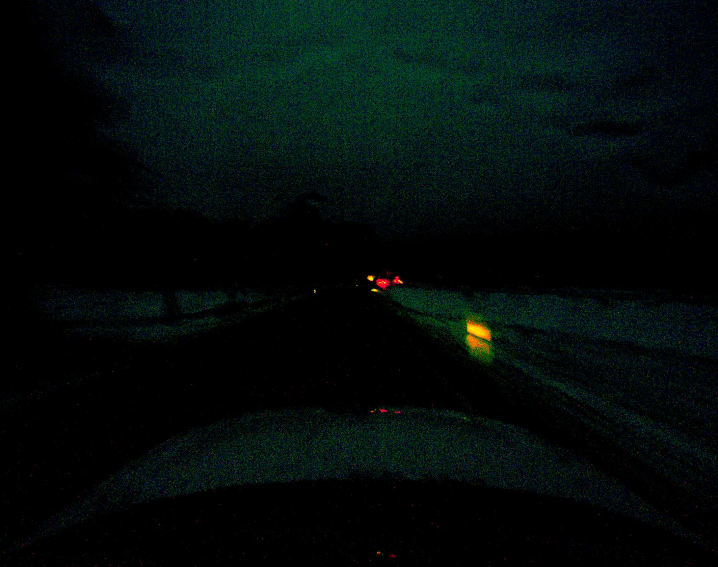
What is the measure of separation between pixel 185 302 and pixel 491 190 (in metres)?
21.8

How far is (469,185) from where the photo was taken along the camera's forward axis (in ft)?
20.2

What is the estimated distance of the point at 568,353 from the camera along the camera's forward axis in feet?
28.5

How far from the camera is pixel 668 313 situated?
2441 centimetres

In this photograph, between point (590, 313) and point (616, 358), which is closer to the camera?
point (616, 358)

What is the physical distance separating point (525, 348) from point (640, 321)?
13997 mm

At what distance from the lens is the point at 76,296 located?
573cm

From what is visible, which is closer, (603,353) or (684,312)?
(603,353)

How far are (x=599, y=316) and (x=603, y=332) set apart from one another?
8.12 m

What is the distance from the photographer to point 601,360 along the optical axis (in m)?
8.23

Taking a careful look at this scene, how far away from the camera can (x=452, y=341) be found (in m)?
8.38

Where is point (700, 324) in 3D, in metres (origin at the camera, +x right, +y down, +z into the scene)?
(17.68, 2.10, 17.72)

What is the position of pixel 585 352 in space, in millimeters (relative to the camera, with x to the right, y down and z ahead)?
(6014, 1798, 8968)

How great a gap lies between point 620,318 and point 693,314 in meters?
9.19

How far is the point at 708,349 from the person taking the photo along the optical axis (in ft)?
36.1

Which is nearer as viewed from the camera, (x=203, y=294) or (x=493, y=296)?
(x=493, y=296)

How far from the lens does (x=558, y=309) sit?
24512mm

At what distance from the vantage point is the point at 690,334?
13.9 m

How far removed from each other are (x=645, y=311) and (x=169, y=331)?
31961 mm

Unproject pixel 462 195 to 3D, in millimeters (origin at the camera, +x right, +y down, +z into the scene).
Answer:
(1963, -1675, 6324)

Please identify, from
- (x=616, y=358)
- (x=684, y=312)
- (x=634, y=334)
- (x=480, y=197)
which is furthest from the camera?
(x=684, y=312)

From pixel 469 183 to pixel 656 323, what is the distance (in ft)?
59.8

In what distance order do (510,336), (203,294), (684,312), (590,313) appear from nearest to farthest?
1. (510,336)
2. (590,313)
3. (684,312)
4. (203,294)
